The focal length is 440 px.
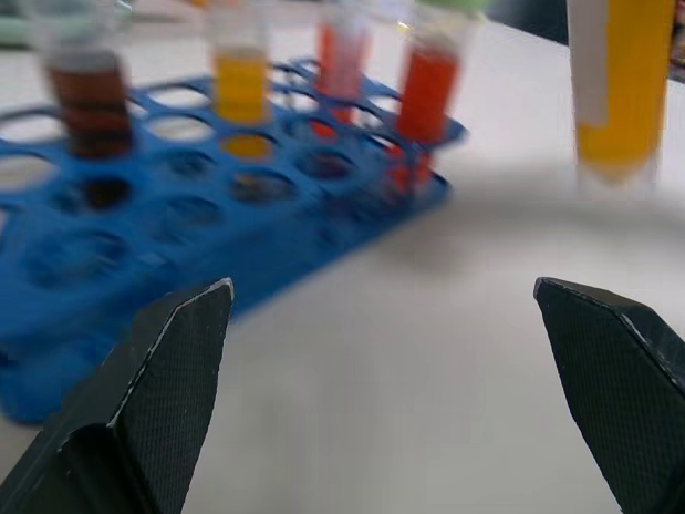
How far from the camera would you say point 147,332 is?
0.069 m

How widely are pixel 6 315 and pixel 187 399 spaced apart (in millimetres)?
83

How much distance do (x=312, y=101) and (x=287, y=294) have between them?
0.426ft

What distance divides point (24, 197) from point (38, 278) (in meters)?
0.047

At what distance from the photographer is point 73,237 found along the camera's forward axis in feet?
0.494

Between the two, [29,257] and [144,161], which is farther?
[144,161]

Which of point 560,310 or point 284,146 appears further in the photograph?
point 284,146

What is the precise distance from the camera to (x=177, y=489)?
0.069m

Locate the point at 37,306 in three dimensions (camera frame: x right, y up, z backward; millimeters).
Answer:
(-89, -14, -126)

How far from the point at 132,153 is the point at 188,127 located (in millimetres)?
52

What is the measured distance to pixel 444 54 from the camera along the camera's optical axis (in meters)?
0.209

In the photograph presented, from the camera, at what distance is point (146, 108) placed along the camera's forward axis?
0.224 meters

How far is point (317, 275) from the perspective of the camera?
209 mm

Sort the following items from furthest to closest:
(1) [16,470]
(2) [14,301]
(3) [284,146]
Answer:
(3) [284,146] → (2) [14,301] → (1) [16,470]

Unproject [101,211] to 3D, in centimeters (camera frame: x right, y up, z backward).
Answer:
(-10.0, 1.9, -18.1)

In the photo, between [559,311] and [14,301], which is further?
[14,301]

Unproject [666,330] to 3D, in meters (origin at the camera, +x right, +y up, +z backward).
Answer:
(0.051, -0.012, -0.068)

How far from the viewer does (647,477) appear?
0.065m

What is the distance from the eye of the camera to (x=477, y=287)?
216 millimetres

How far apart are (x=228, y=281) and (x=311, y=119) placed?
16.4 centimetres

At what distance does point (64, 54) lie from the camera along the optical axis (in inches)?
6.13

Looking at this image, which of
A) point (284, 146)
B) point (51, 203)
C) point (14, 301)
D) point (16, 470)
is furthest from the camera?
point (284, 146)

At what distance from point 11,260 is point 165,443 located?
107mm
